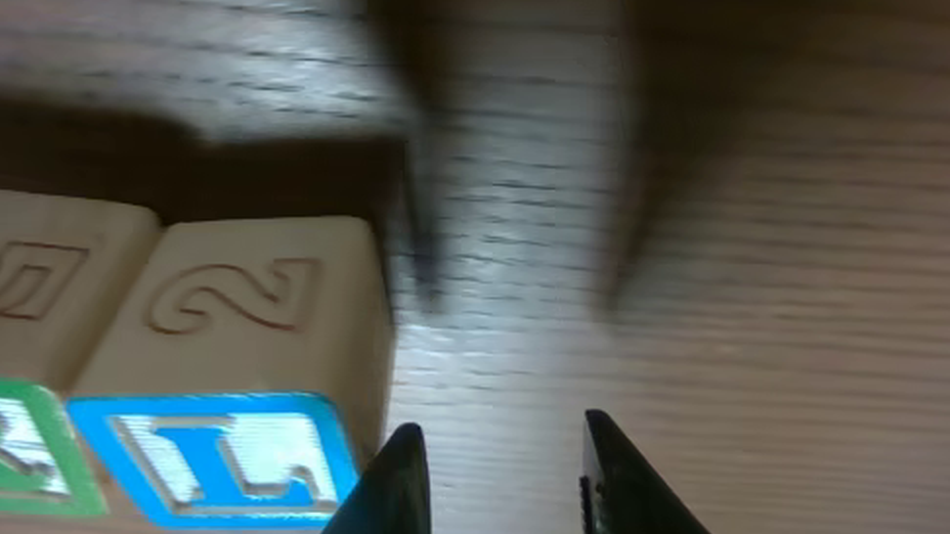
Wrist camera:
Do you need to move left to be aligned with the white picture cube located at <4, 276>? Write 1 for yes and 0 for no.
1
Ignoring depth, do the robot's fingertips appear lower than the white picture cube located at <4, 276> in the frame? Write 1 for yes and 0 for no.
1
